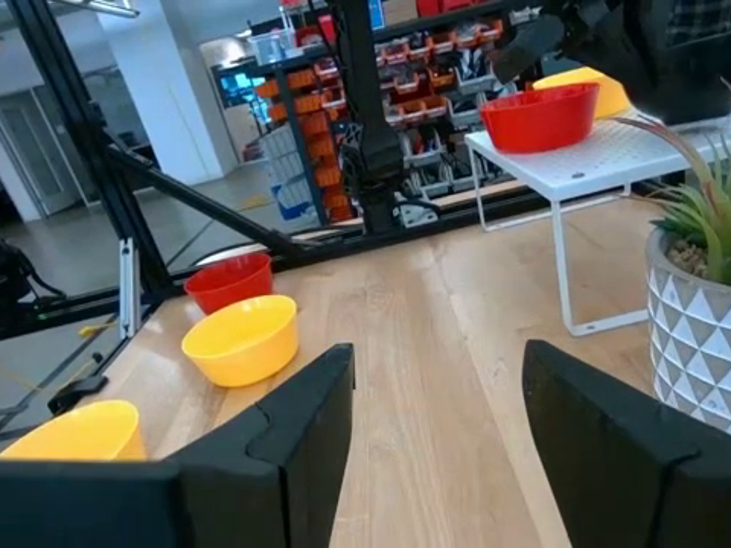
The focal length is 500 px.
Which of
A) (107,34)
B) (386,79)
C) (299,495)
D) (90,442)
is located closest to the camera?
(299,495)

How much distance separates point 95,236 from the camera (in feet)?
13.370

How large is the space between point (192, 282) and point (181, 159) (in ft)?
13.924

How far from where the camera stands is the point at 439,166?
228.0cm

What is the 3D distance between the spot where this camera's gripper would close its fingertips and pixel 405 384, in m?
0.322

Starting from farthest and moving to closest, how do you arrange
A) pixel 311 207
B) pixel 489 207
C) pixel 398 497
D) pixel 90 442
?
pixel 311 207
pixel 489 207
pixel 90 442
pixel 398 497

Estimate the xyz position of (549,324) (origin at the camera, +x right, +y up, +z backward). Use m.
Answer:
(0.168, -0.046, -0.443)

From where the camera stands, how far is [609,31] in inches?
14.10

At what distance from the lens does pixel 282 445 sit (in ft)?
0.206

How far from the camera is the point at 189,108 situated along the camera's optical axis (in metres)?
4.420

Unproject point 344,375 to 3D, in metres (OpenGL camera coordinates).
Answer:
(-0.004, -0.018, -0.089)

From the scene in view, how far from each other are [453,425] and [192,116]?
4.633m

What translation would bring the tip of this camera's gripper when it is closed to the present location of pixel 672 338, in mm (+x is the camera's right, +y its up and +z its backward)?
(144, -14, -139)

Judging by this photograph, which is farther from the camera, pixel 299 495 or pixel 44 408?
pixel 44 408

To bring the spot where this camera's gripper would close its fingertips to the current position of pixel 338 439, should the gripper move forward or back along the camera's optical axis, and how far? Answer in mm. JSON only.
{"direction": "back", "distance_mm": 21}

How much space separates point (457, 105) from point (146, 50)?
3333 mm

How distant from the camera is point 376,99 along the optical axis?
0.663 m

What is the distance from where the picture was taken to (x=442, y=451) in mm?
338

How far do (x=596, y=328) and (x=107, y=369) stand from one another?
55.0 cm

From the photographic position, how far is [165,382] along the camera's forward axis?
0.537 metres

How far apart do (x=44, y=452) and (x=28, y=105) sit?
4.834 metres

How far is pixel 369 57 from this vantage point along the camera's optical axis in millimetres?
634

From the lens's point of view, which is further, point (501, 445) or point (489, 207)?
point (489, 207)

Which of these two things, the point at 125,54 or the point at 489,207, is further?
the point at 125,54

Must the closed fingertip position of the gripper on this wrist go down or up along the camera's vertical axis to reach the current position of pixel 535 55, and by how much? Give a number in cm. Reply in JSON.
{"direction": "up", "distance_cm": 17.2}

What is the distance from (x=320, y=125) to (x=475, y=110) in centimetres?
97.4

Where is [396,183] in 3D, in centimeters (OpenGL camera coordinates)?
(4.8, 13.5, -73.6)
